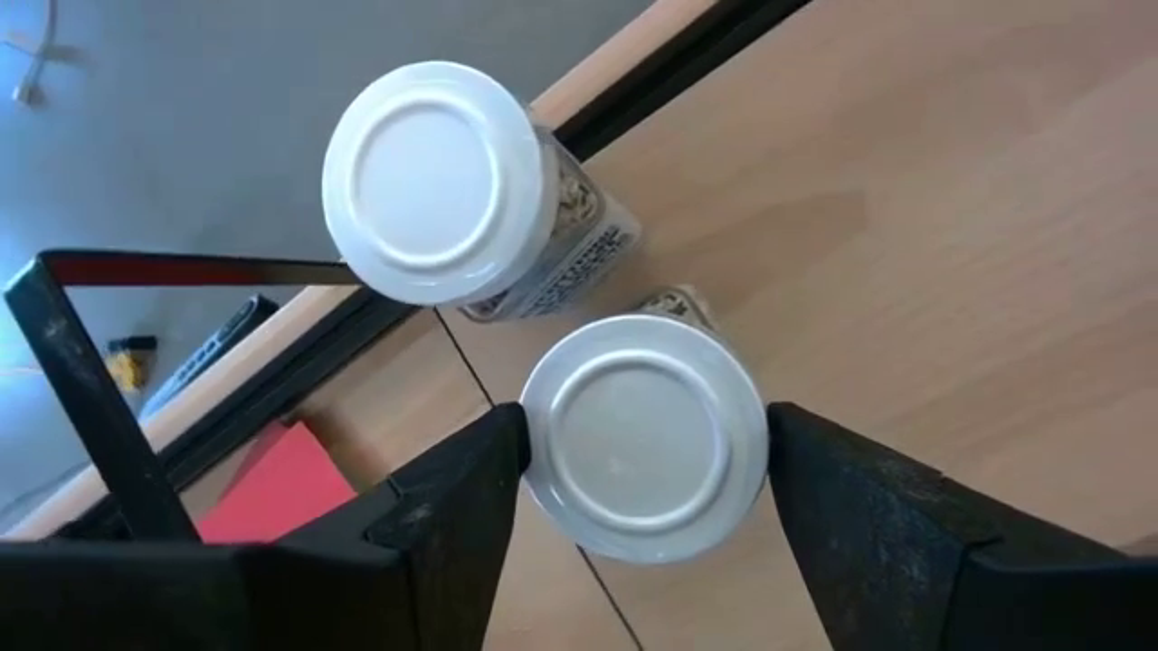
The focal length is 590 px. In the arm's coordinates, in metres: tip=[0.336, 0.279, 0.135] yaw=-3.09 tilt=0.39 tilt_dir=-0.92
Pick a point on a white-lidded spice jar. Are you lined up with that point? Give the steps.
White-lidded spice jar: at (645, 431)
Where the gripper would land: (637, 431)
Gap right in the picture ≈ 0.003 m
Gap up in the picture ≈ 0.001 m
Picture right, in the arm's axes = (cos(yaw), sin(yaw)) = (cos(-3.09), sin(-3.09)) = (-0.999, -0.052)
Picture up, in the arm's axes = (-sin(yaw), cos(yaw)) = (0.052, -0.999)
Move = gap right × picture right + gap up × picture up = 0.003 × (-0.999, -0.052) + 0.001 × (0.052, -0.999) = (-0.003, -0.001) m
Target = tip + move = (0.336, 0.279) + (-0.003, -0.001) = (0.333, 0.278) m
Distance to move = √((-0.003)² + (-0.001)²) = 0.003 m
Lined up (within 0.02 m)? 0.003 < 0.02, so yes
